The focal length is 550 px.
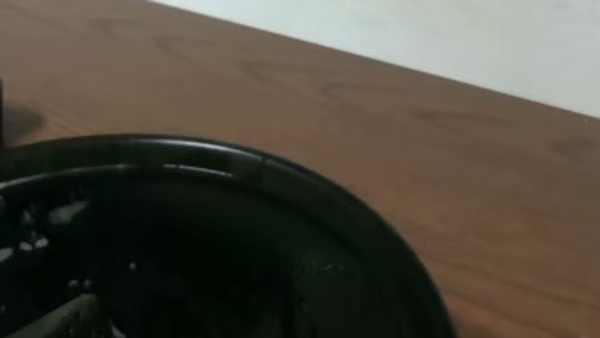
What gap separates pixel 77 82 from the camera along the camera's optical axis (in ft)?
1.734

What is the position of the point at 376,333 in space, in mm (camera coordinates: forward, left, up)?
(296, -42, -87)

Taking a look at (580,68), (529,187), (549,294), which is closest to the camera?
(549,294)

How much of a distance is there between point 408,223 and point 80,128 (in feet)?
0.895

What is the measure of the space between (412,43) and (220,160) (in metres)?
0.298

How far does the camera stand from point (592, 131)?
0.515m

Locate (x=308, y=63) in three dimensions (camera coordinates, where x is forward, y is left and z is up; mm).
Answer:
(602, -11, 116)

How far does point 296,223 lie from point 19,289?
156 mm

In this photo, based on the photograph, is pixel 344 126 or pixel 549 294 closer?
pixel 549 294

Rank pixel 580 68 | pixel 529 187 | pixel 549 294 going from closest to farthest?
pixel 549 294 < pixel 529 187 < pixel 580 68

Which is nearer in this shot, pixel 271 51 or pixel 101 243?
pixel 101 243

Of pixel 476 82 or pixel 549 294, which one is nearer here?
pixel 549 294

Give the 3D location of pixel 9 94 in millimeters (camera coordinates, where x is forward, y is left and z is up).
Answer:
(502, 247, 66)

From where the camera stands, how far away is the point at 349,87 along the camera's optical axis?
0.559 meters

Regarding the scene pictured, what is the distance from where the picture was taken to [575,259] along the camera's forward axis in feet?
1.182

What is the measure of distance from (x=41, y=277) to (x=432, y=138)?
0.316 meters

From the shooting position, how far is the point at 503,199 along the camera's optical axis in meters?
0.412

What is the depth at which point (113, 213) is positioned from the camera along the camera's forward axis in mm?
370

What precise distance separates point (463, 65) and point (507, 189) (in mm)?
206

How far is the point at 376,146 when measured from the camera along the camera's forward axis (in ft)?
1.532

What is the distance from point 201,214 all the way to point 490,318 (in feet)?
0.627

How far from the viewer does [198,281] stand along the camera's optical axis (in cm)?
32.7

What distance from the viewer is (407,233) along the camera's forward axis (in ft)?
1.231
